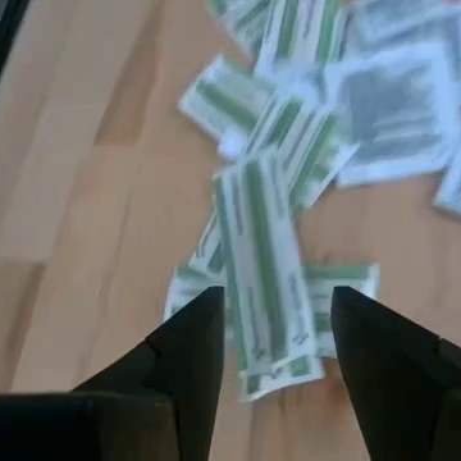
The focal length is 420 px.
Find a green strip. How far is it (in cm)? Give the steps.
Location: (264, 250)
Edges: (250, 162), (280, 358)
Size in the image = sqrt((280 - 250)^2 + (358 - 162)^2) = 198 px
Actual size ≈ 8.5 cm
Depth = focal length * actual size / size in the image = 420 * 8.5 / 198 = 18.0 cm
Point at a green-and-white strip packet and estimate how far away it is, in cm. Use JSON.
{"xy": [272, 318], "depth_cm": 16.5}
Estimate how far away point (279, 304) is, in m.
0.166
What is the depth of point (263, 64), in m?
0.204
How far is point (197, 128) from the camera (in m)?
0.211
